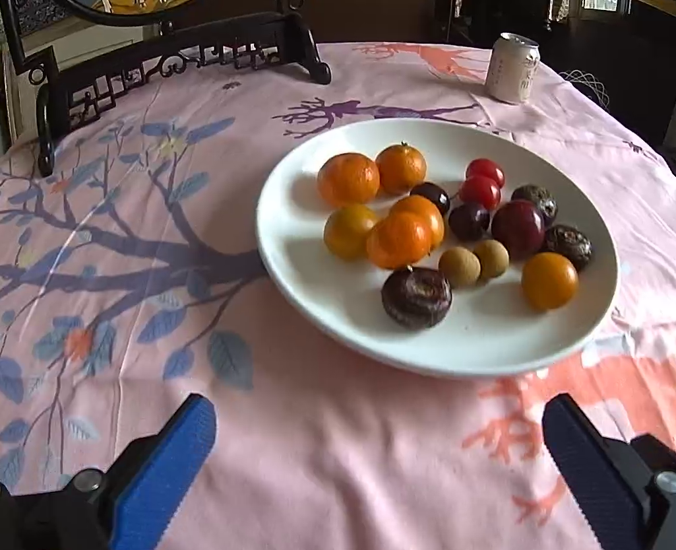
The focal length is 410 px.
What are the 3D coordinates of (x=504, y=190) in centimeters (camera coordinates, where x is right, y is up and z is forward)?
(14.2, 7.3, 32.2)

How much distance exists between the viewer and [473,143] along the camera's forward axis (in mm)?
344

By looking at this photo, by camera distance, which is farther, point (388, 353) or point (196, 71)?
point (196, 71)

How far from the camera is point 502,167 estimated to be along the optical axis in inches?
13.07

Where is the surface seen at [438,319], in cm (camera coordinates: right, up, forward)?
(5.7, -2.6, 22.5)

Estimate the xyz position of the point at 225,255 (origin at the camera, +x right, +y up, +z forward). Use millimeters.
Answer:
(-80, 14, 280)

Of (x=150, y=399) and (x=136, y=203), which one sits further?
(x=136, y=203)

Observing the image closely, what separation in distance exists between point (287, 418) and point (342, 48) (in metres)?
0.61

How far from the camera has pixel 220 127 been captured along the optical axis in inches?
15.79

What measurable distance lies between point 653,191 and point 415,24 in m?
0.95

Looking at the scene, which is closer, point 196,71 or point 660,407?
point 660,407

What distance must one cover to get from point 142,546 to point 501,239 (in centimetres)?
26.5

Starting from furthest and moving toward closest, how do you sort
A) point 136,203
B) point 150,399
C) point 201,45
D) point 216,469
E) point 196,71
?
point 196,71, point 201,45, point 136,203, point 150,399, point 216,469

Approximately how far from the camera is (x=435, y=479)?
0.18 meters

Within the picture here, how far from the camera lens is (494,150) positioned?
0.34 metres

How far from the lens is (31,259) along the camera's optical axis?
0.939 feet

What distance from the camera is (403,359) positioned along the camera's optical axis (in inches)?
7.37

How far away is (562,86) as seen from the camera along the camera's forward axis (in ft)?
1.75

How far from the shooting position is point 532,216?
254mm

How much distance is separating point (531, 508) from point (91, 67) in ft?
1.97

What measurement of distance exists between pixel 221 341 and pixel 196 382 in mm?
31

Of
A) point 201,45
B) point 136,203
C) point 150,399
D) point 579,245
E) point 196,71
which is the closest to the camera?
point 150,399
